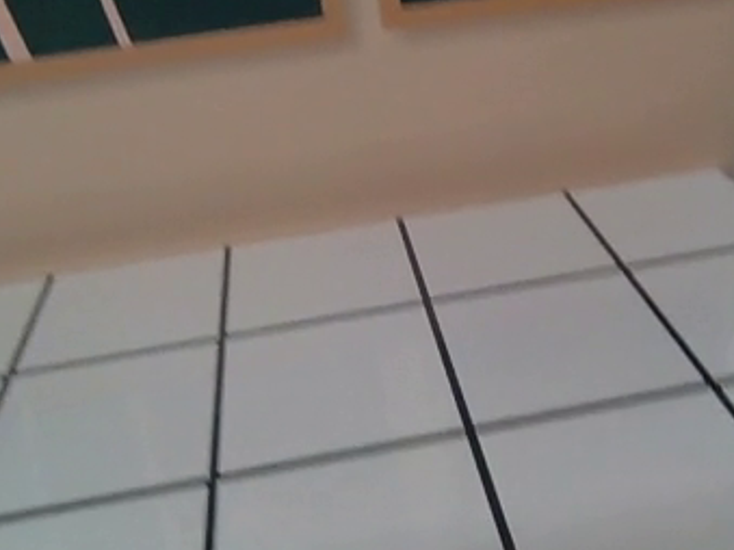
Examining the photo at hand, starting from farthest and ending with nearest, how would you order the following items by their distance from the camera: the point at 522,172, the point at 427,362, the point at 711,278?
1. the point at 522,172
2. the point at 711,278
3. the point at 427,362

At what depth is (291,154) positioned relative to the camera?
51.4 centimetres

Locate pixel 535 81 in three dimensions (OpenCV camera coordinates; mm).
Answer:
(101, -115, 508)

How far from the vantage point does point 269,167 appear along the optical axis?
51.6 centimetres

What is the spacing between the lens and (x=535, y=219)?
48.0 cm

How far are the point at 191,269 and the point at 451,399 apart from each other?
0.194 metres

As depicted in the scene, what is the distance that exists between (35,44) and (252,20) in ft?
0.379

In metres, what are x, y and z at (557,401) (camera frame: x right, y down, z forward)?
(0.077, 0.051, 0.338)

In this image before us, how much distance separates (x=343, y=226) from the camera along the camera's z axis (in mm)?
532

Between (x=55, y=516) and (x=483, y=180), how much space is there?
317mm

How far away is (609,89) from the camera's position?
51.4cm

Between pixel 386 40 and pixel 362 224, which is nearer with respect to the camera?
pixel 386 40

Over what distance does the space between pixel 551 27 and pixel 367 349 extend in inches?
9.14

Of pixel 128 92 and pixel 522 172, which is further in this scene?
pixel 522 172

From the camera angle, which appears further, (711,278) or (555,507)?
(711,278)

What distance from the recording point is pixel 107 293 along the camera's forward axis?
1.539ft

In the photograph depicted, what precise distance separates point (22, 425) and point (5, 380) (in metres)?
0.045

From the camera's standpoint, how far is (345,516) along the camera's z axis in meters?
0.300

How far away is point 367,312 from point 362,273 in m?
0.038

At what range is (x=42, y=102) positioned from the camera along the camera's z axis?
0.489 m

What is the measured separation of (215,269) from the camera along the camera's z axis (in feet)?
1.568

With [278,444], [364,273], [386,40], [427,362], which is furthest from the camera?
[386,40]

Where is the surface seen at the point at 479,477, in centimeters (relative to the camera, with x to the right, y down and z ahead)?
(4.1, 7.4, 30.7)
